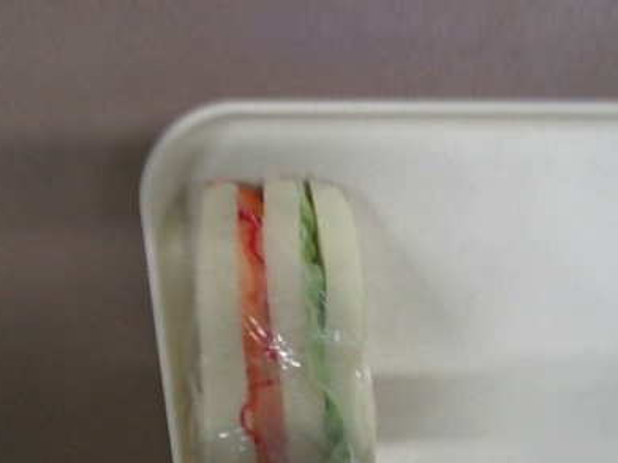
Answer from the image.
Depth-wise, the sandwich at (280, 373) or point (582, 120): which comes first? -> the sandwich at (280, 373)
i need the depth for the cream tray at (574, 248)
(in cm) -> 21.1 cm
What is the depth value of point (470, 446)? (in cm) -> 23.2 cm
